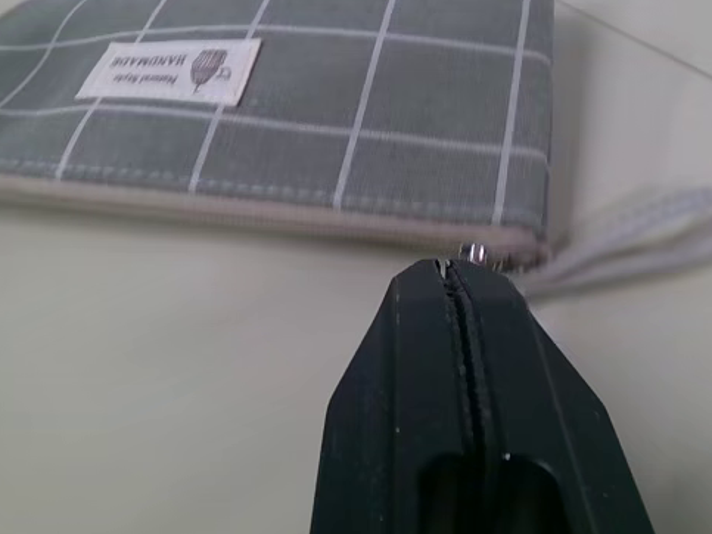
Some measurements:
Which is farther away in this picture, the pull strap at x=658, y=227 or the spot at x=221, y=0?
The spot at x=221, y=0

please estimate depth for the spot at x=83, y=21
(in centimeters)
Around 20.1 cm

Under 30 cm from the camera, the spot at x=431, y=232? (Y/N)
Y

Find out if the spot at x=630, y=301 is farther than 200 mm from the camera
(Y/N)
N

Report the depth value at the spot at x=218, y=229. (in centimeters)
Around 15.4 cm

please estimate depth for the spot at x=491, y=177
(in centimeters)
Around 13.0 cm

